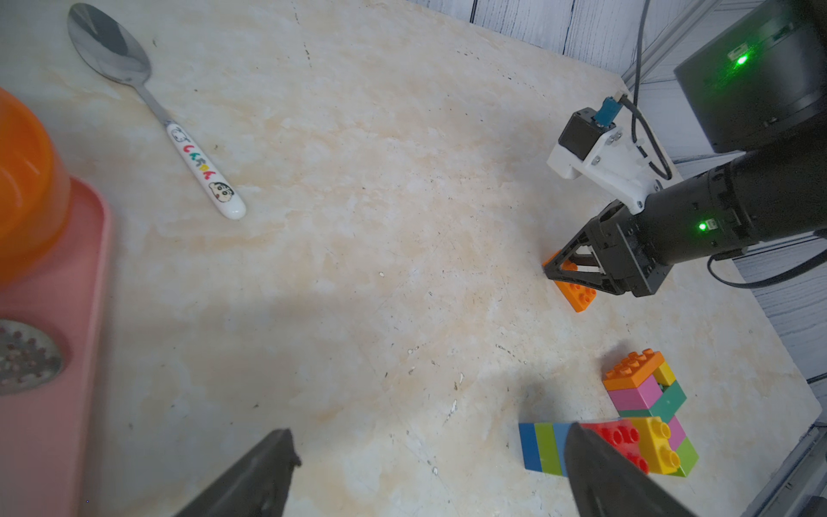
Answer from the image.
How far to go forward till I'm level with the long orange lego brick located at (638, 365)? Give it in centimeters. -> 15.3 cm.
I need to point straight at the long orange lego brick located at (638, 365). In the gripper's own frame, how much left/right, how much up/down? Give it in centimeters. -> Right by 21.1 cm, then down by 11.4 cm.
